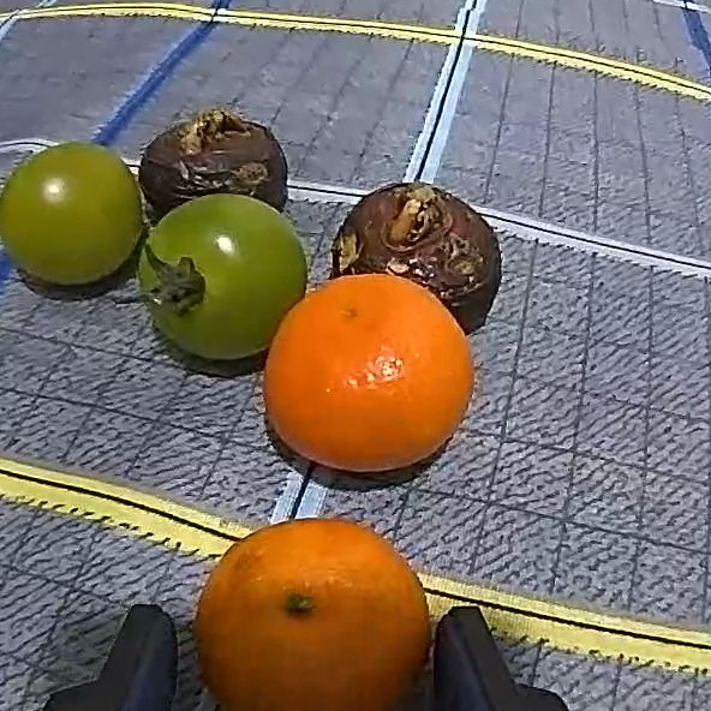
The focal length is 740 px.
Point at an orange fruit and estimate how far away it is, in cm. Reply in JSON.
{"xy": [310, 620], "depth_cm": 10.5}
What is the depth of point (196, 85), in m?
0.241
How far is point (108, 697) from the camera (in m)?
0.089
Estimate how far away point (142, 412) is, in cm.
16.0
